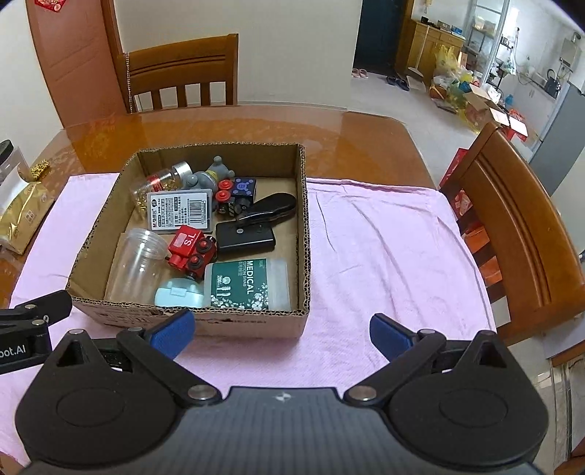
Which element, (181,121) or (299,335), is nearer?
(299,335)

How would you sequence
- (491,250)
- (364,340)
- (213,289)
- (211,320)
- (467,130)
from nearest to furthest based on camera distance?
(211,320)
(213,289)
(364,340)
(491,250)
(467,130)

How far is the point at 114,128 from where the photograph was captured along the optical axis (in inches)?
20.63

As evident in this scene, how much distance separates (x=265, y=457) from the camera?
1.49 inches

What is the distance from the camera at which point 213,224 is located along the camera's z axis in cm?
34.8

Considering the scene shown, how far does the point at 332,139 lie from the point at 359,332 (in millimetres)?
369

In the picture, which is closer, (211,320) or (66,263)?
(211,320)

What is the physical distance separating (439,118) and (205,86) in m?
2.505

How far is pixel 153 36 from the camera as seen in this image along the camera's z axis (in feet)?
4.506

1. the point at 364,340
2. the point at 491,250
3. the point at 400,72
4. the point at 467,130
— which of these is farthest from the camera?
the point at 400,72

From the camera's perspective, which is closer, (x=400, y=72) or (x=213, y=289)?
(x=213, y=289)

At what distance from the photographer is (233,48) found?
0.623 m

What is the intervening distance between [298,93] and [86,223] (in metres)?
1.950

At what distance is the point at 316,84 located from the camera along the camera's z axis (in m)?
1.783

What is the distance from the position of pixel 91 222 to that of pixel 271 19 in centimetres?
182.5

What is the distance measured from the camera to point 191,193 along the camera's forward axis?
322mm

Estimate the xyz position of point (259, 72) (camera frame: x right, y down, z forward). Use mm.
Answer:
(-172, -1327, 1707)

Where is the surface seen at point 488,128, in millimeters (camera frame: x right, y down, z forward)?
(398, -238, 375)

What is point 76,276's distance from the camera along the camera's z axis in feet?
0.762

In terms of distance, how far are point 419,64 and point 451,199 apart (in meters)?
3.351

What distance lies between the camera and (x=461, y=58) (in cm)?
229.8

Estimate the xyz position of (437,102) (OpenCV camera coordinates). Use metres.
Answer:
(1.779, -1.708, 2.416)

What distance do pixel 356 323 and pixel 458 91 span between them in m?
3.335
